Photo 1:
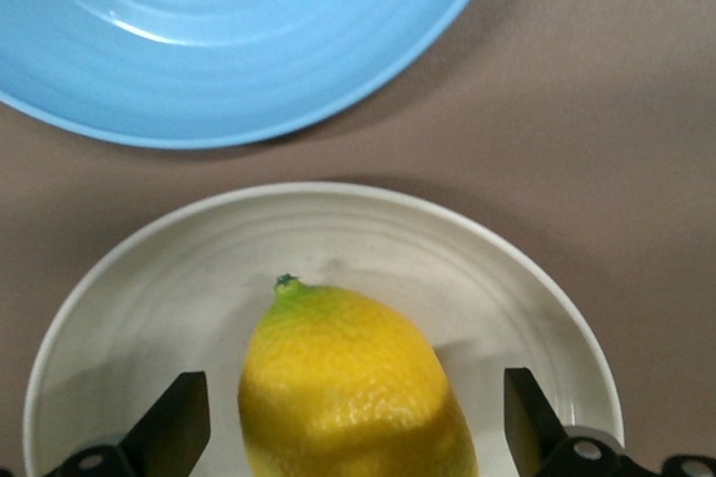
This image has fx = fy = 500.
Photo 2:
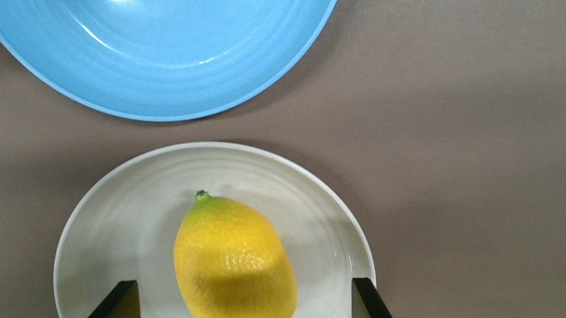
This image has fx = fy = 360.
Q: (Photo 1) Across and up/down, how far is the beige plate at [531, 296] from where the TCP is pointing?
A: Right by 55 mm, up by 28 mm.
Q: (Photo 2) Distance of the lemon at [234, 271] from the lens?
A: 173 mm.
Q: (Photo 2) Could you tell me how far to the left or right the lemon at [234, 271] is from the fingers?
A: Left by 7 mm.
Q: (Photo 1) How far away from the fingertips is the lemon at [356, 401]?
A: 38 mm.
